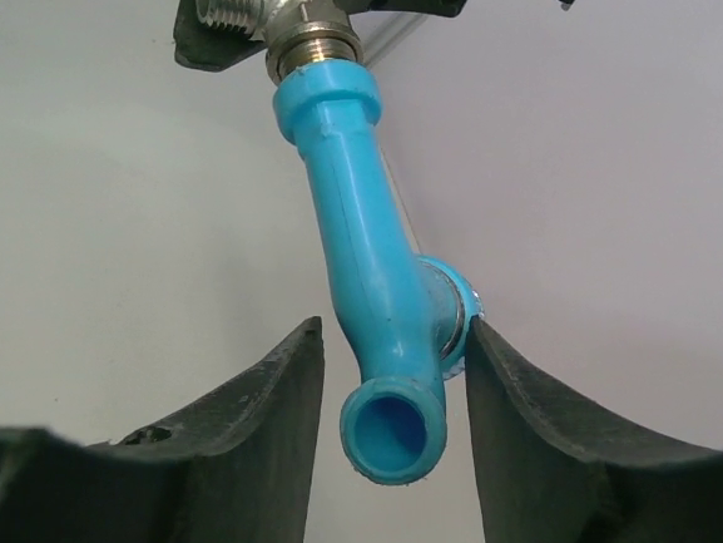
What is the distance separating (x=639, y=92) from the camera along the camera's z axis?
0.677 metres

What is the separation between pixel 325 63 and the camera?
5.13 inches

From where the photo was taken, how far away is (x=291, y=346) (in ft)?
0.402

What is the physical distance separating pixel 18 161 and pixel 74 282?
0.107m

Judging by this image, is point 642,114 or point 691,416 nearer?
point 691,416

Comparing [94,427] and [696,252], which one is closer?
[94,427]

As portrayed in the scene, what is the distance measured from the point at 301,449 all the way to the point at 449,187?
30.65 inches

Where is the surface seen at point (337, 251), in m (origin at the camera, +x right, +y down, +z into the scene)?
(-0.005, -0.004, 0.120)

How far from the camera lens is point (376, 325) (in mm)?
113

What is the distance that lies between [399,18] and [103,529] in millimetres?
969

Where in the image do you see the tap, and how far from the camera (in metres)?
[366, 243], 0.118 metres

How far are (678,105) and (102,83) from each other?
65.4 cm

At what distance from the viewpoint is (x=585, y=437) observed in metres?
0.072

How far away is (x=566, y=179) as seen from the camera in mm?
733

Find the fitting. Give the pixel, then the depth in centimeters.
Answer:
(291, 18), 13.6 centimeters

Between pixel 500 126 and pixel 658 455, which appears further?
pixel 500 126

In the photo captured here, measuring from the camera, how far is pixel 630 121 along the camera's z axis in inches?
26.87

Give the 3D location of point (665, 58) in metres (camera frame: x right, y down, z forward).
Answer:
(0.390, -0.273, 0.658)

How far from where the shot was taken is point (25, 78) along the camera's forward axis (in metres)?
0.471
